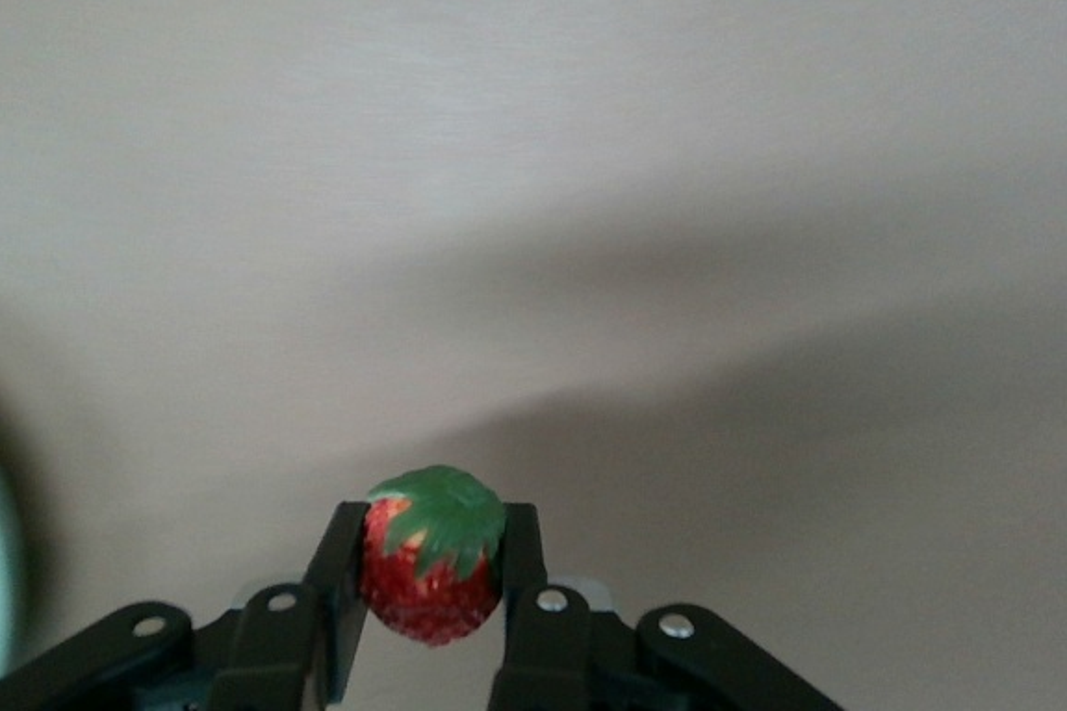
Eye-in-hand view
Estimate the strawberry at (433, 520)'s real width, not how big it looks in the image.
2.6 cm
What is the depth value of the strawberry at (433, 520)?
14.0 cm
